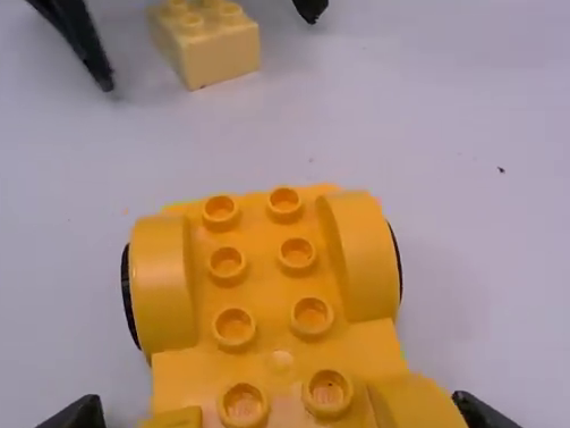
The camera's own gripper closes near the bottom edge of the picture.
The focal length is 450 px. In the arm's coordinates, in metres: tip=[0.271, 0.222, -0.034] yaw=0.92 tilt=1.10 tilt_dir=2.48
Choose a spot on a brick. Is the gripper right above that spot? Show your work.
Brick: pixel (207, 43)
Going straight down, the gripper lands at: (277, 419)
Error right in the image ≈ -0.025 m
Error up in the image ≈ 0.135 m
Image right, in the arm's axes = (cos(yaw), sin(yaw)) = (cos(0.92), sin(0.92)) = (0.606, 0.796)
Image up, in the arm's axes = (-sin(yaw), cos(yaw)) = (-0.796, 0.606)
Move = error right × image right + error up × image up = -0.025 × (0.606, 0.796) + 0.135 × (-0.796, 0.606) = (-0.123, 0.062) m
New position = tip + move = (0.271, 0.222) + (-0.123, 0.062) = (0.148, 0.284) m
Length of the move = √((-0.123)² + 0.062²) = 0.138 m
Lined up (within 0.02 m)? 0.138 ≥ 0.02, so no
